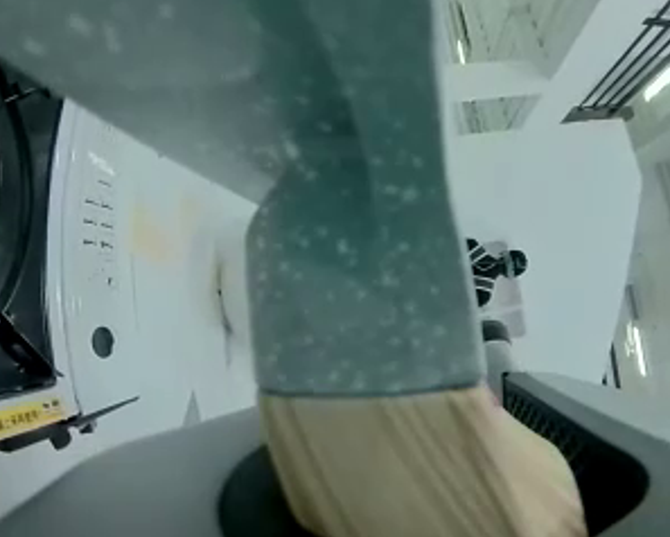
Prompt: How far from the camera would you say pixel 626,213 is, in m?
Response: 2.68

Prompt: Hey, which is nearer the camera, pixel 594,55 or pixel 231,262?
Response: pixel 231,262

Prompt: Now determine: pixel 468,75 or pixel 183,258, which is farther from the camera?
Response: pixel 468,75

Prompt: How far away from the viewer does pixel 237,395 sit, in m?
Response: 0.61

